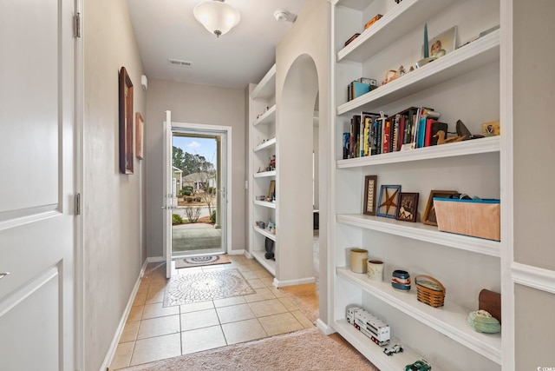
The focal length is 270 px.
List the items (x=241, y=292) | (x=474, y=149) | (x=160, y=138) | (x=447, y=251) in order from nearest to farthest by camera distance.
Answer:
(x=474, y=149) → (x=447, y=251) → (x=241, y=292) → (x=160, y=138)

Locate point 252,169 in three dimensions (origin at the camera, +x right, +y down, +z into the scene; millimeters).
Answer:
(-380, -240, 4082)

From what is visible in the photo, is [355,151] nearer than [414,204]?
No

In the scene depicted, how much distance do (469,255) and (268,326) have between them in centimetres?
156

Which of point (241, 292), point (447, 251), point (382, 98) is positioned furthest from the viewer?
point (241, 292)

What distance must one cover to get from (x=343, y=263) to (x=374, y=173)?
73 centimetres

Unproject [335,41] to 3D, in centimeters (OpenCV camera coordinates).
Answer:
(44, -109, 202)

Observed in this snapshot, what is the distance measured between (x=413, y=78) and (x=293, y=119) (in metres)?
1.70

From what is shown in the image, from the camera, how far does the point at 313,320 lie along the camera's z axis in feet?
7.46

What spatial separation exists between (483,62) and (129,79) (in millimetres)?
2630

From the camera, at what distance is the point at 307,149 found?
312 cm

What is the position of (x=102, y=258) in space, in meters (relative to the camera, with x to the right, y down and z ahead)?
(-1.09, 0.46, 1.66)

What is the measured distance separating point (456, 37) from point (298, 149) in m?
1.87

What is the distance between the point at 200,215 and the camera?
4480 mm

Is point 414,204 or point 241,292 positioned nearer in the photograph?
point 414,204

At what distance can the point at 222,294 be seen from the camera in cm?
280

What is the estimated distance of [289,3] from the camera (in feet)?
7.82

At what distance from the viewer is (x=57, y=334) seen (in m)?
1.07

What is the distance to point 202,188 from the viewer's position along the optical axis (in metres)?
4.47

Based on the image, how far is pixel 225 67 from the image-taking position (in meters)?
3.65

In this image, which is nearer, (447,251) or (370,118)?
(447,251)

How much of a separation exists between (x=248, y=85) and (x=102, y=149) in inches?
118

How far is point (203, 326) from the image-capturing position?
2.17 meters
